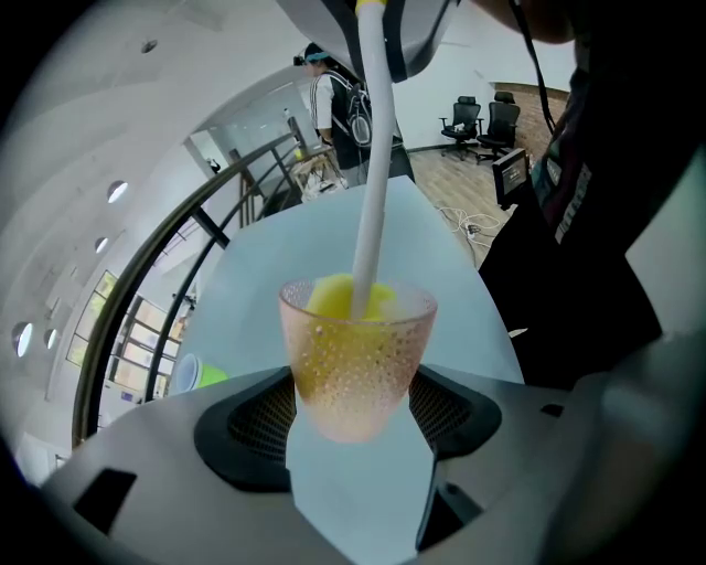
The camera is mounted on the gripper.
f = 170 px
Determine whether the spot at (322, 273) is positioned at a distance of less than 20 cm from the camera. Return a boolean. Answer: False
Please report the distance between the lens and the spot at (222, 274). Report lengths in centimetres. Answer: Depth: 52.4 cm.
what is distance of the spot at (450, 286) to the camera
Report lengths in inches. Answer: Somewhere near 10.7 in.
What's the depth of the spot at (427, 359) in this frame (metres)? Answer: Looks like 0.216 m.
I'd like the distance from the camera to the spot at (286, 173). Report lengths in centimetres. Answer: The camera is 161.8 cm from the spot at (286, 173).
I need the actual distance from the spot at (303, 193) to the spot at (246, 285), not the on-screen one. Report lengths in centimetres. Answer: I get 139.5 cm.
